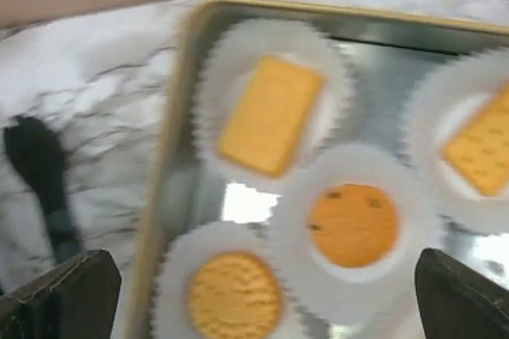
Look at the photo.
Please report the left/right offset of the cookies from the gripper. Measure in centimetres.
Maybe 4.1 centimeters right.
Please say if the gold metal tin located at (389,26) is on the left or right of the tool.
Going by the photo, right.
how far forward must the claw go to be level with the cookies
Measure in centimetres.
Something like 8.1 centimeters.
